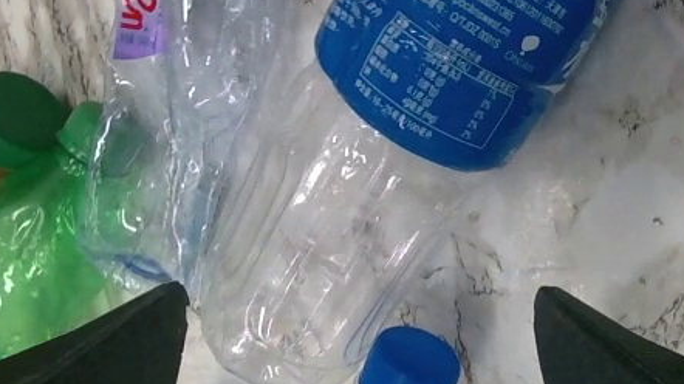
Left/right direction to push the blue-capped bottle near [469, 8] to the green bottle near [19, 287]: left.
Against the green bottle near [19, 287], in depth from the camera, the blue-capped bottle near [469, 8] is closer.
From the camera's view, relative to the blue cap near [407, 380], the green bottle near [19, 287] is on the left.
Vertical direction in the photo, the blue-capped bottle near [469, 8] to the green bottle near [19, 287]: down.
the on-screen vertical direction for getting the green bottle near [19, 287] to the blue cap near [407, 380] is down
